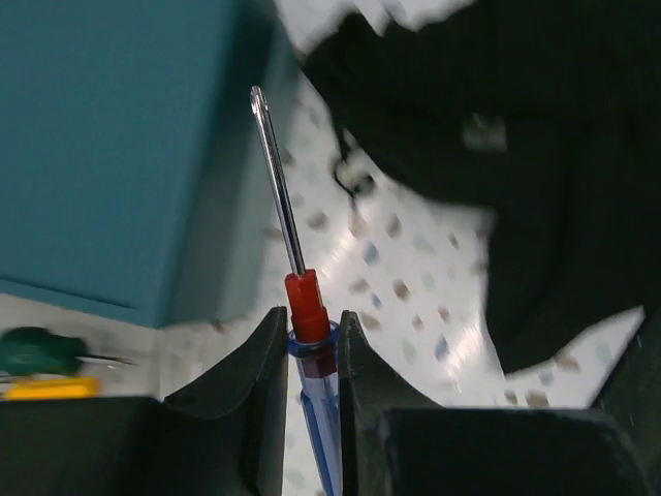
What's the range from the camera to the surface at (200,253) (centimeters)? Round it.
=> Roughly 24 centimeters
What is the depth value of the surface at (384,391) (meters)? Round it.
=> Roughly 0.08 meters
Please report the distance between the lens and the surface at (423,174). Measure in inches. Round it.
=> Roughly 13 inches
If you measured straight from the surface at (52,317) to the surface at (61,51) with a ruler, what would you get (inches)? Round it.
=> Roughly 10 inches
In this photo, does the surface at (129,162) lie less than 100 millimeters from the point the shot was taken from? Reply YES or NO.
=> NO
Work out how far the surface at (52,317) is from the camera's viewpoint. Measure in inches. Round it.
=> Roughly 15 inches
